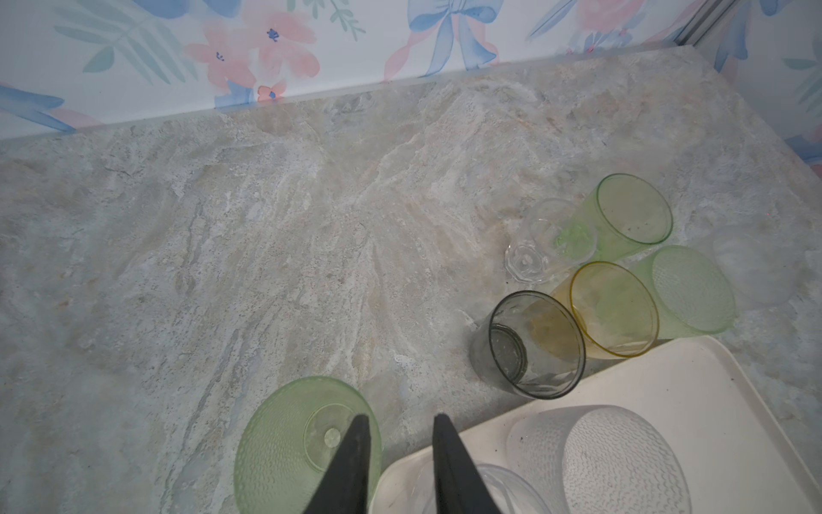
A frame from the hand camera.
Distance from the claw tips to the tray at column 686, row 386 is estimated at 35.1 centimetres.
